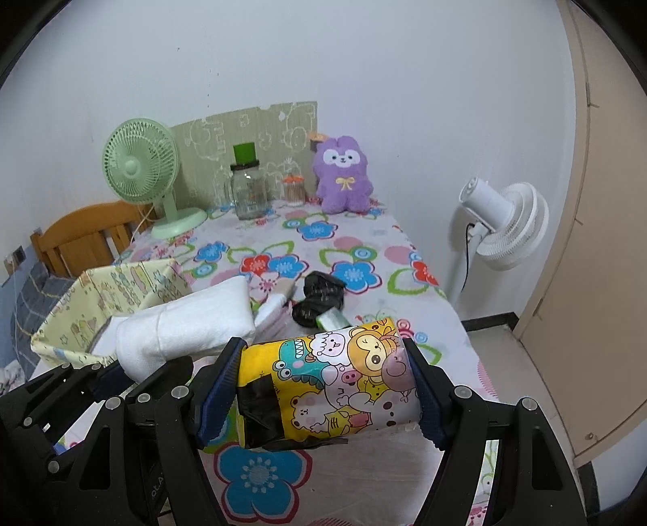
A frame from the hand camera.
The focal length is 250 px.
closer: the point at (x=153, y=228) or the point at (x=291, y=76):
the point at (x=291, y=76)
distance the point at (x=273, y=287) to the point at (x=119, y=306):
246 millimetres
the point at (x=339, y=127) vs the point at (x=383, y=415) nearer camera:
the point at (x=383, y=415)
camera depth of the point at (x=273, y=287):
332 millimetres
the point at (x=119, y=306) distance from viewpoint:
282 millimetres
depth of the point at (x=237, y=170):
515 millimetres
